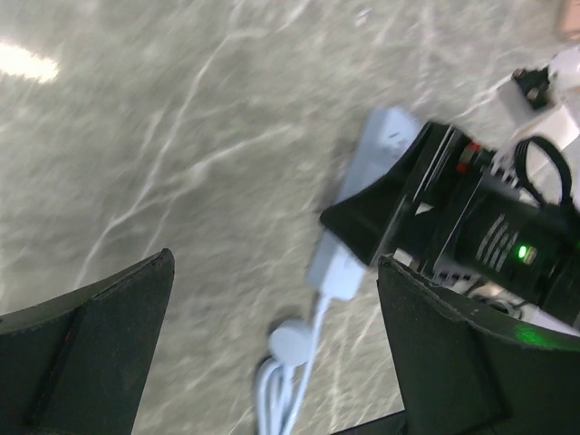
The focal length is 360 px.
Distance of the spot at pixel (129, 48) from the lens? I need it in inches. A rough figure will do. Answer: The camera is 8 inches from the spot at pixel (129, 48).
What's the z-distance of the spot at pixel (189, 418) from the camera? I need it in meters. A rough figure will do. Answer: It's about 0.29 meters away.
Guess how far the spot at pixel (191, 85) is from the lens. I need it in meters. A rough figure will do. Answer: 0.23 meters or so.
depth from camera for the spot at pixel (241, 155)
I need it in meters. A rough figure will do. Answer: About 0.26 meters from the camera.
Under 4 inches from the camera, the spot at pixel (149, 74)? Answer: no
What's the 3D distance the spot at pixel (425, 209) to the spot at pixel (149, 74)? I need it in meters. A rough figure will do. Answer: Roughly 0.20 meters in a straight line.
